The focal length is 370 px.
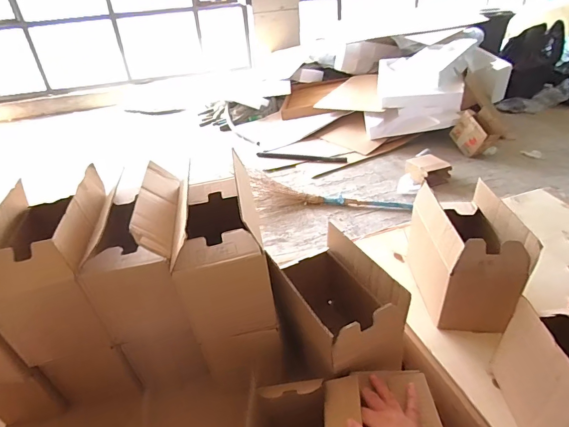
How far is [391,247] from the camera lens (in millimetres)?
1006

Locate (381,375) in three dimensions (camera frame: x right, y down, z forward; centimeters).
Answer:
(14.0, 23.5, 54.4)

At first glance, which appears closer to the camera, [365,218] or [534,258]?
[534,258]

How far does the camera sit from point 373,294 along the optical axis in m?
0.640

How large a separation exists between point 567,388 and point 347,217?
2.169 m

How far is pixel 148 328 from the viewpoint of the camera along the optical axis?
23.45 inches

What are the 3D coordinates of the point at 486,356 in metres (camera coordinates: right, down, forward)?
(0.379, 0.271, 0.713)

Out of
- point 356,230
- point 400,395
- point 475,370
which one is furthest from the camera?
point 356,230

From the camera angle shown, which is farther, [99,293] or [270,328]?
[270,328]

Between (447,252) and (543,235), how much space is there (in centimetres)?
51.2

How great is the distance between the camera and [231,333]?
0.611 metres

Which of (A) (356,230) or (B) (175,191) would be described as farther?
(A) (356,230)

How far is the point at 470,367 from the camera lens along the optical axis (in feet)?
2.288

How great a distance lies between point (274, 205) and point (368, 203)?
0.692 meters

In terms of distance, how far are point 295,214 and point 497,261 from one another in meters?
2.033

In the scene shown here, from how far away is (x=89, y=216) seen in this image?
599mm

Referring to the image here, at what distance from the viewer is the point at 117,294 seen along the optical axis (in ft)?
1.784

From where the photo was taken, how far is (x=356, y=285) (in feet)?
2.226

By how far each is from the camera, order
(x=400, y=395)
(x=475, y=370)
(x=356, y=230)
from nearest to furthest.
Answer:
(x=400, y=395) < (x=475, y=370) < (x=356, y=230)

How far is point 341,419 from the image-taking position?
483 millimetres

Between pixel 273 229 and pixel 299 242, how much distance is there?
26.5 centimetres

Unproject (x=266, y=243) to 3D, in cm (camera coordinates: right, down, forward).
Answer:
(-11.9, 19.9, 242.8)

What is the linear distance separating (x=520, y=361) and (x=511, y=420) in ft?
0.324
